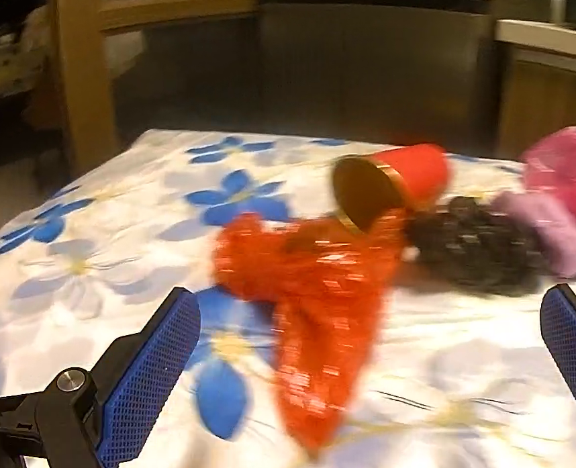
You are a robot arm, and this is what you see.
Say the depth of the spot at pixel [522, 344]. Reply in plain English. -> From the lens, the spot at pixel [522, 344] is about 20.1 centimeters away.
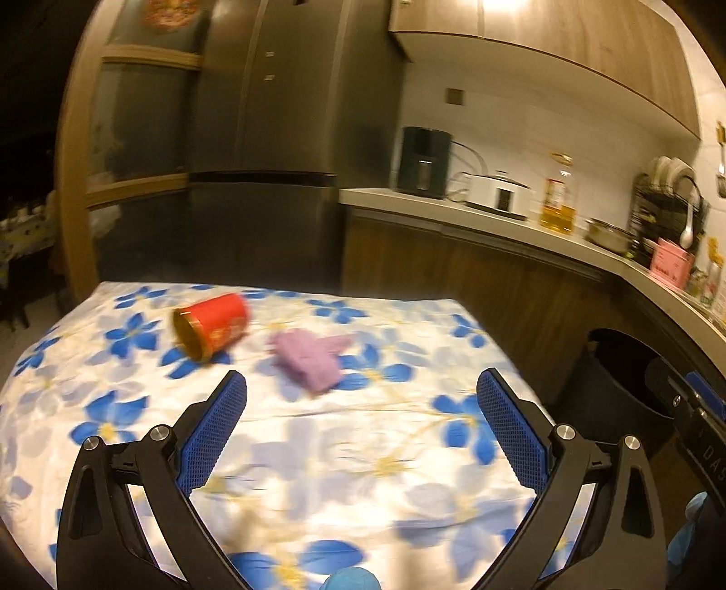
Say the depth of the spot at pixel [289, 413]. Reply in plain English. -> From the lens, the spot at pixel [289, 413] is about 23.6 centimeters away.
